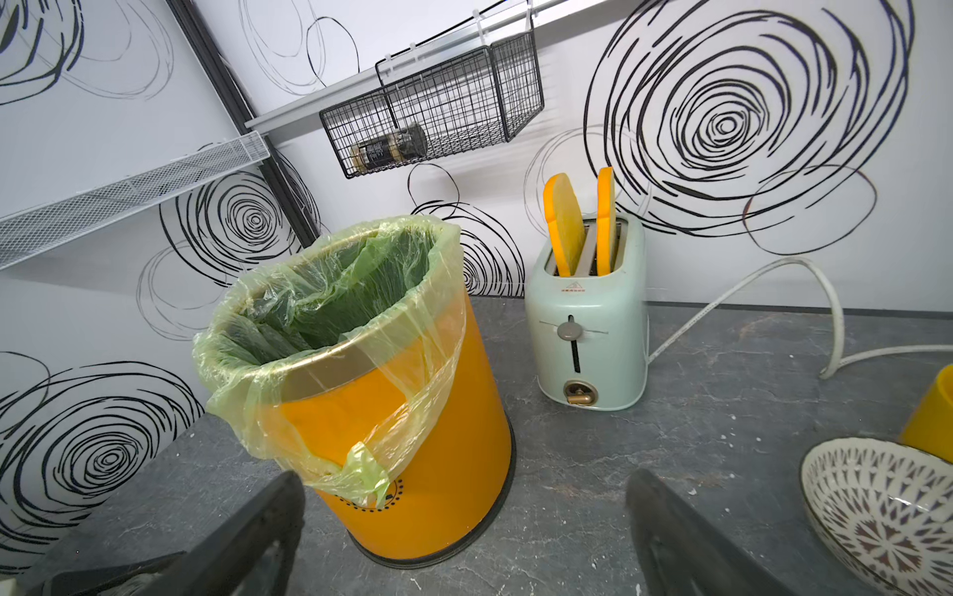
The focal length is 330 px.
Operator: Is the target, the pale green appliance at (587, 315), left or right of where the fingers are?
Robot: right
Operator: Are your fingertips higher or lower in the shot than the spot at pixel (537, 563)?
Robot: higher
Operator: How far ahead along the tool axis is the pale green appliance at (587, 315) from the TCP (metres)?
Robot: 0.240
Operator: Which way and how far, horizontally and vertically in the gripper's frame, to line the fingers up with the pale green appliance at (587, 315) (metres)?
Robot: 0.123 right and 0.084 down
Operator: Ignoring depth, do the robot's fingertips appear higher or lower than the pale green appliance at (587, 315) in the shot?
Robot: lower
